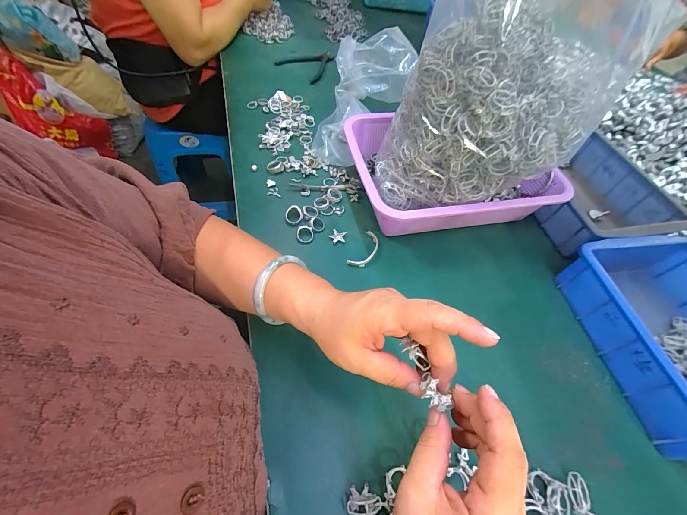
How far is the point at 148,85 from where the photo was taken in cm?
76.1

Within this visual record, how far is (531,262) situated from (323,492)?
1.316 ft

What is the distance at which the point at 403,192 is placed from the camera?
400 mm

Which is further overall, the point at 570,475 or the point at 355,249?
the point at 355,249

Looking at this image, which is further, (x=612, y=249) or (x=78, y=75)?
(x=78, y=75)

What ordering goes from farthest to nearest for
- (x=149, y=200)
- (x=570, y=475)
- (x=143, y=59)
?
(x=143, y=59) > (x=570, y=475) > (x=149, y=200)

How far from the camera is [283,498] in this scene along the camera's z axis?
262mm

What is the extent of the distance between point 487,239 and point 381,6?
3.007 feet

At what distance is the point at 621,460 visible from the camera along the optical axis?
304 mm

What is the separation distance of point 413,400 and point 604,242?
32.1 cm

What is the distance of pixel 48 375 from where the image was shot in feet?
0.448

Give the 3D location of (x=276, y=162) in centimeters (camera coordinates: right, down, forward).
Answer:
(-11.1, -15.7, 49.4)

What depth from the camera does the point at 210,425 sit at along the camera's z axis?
0.191m

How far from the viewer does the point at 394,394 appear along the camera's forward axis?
31.8cm

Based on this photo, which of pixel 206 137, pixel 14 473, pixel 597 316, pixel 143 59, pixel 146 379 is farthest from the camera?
pixel 206 137

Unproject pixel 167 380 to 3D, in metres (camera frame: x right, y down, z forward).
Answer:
(-0.105, 0.073, 0.177)

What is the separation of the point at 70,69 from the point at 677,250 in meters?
1.881

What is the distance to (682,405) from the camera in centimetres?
28.9

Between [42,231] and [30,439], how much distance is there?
0.314 feet

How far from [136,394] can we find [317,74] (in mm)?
738

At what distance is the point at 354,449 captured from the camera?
28.8 centimetres

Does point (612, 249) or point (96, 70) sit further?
point (96, 70)

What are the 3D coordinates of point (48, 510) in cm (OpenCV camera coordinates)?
(-12.3, 10.6, 12.5)
